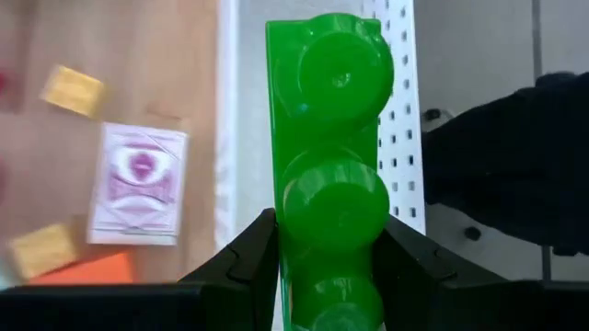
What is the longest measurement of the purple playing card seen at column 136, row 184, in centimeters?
9.8
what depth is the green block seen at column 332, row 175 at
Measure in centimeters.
7.4
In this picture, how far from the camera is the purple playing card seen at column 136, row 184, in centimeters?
24.7
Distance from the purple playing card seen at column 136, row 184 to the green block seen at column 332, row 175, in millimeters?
224
